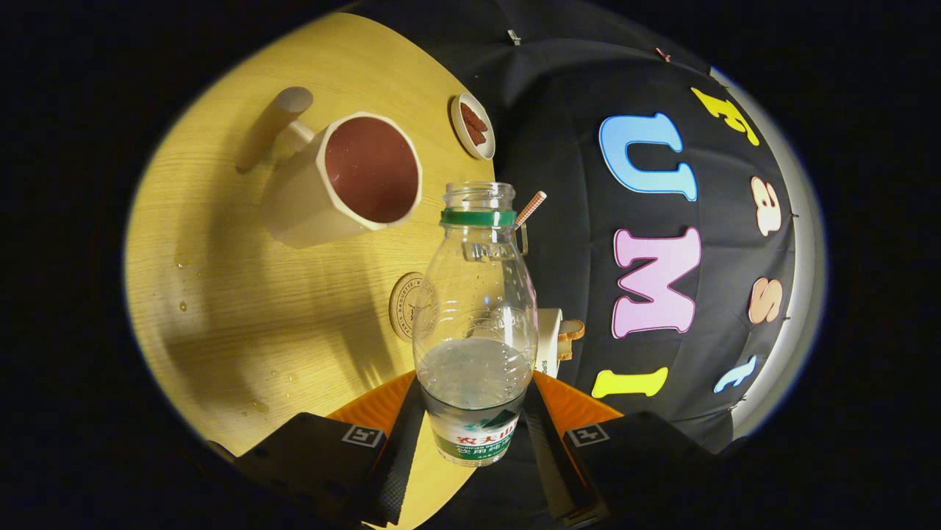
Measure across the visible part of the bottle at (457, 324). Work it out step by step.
Real size ≈ 5.5 cm
Endpoints: (413, 324), (537, 324)
Size in pixels = 537 - 413 = 124 px
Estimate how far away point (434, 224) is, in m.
0.341
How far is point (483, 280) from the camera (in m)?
0.094
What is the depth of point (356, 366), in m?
0.177
